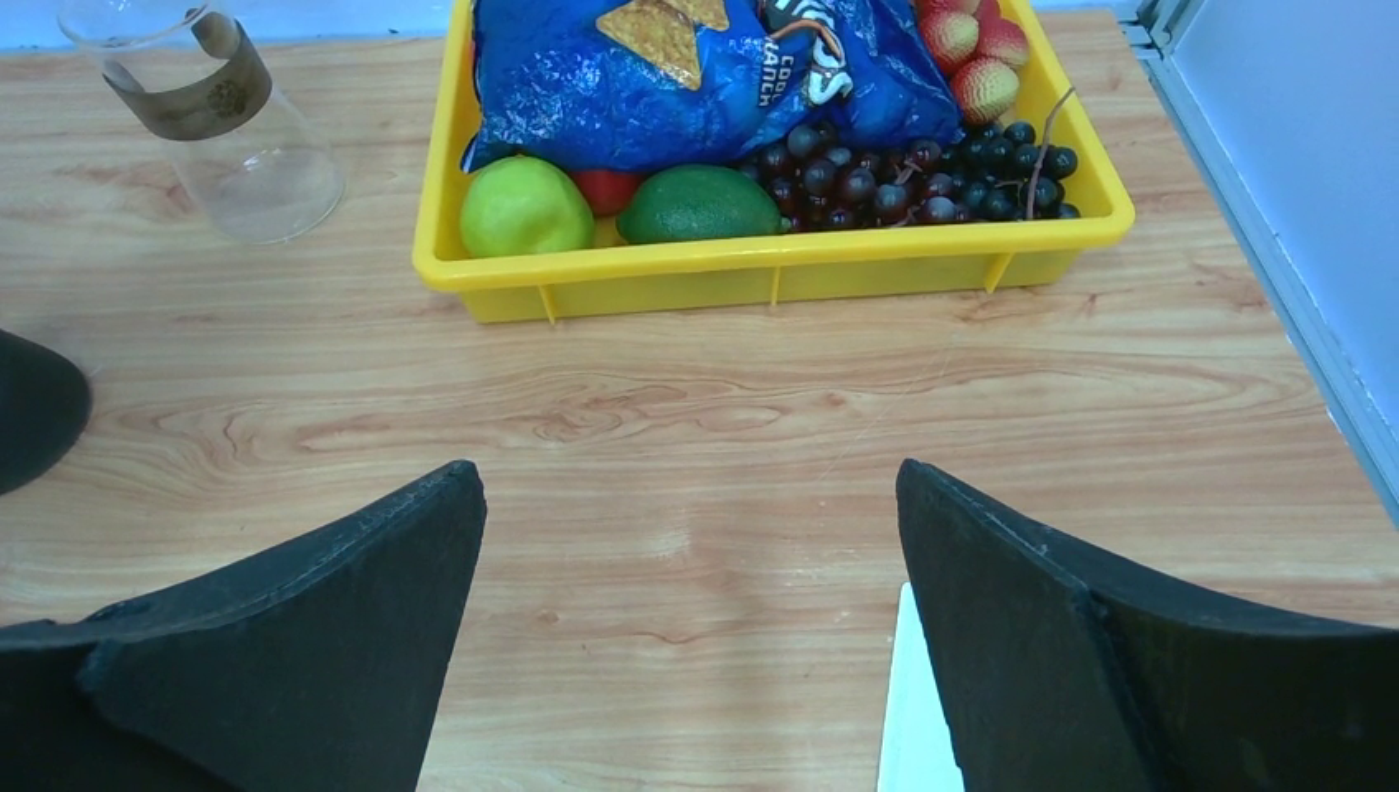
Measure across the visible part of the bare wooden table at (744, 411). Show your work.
Physical size ≈ 66.5 cm
Endpoints: (82, 437), (1314, 389)
Size in pixels = √((1314 − 82)² + (437 − 389)²) = 1233 px
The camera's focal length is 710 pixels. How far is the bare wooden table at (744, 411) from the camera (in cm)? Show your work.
Depth = focal length × physical size ÷ size in pixels = 710 × 66.5 ÷ 1233 = 38.3 cm
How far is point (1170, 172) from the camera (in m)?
0.460
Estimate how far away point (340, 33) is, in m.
0.556
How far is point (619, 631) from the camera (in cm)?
32.4
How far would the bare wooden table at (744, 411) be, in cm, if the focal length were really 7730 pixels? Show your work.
Depth = focal length × physical size ÷ size in pixels = 7730 × 66.5 ÷ 1233 = 416.9 cm
